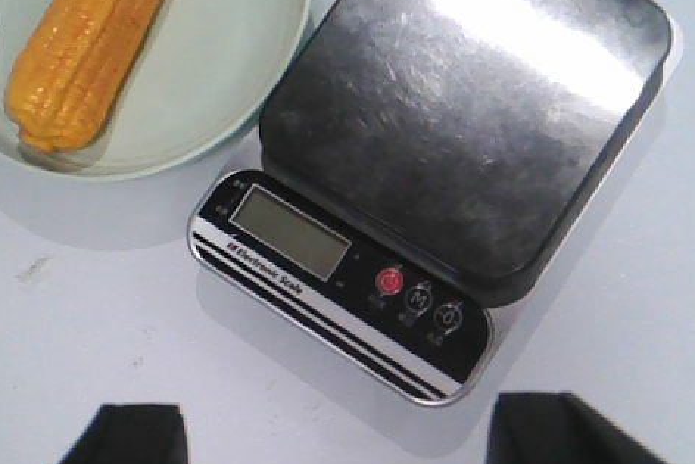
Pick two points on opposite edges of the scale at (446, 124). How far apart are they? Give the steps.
Actual span: about 13.9 cm
Edge pixels: (302, 52), (568, 225)
Span in the image = sqrt((568 - 302)^2 + (225 - 52)^2) = 317 px
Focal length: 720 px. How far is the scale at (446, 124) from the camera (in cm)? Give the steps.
Depth = focal length * actual span / span in the image = 720 * 13.9 / 317 = 31.6 cm
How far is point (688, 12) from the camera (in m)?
0.347
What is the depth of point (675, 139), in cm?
33.2
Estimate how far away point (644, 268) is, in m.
0.319
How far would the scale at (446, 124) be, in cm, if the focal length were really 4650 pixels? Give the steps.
Depth = focal length * actual span / span in the image = 4650 * 13.9 / 317 = 203.9 cm
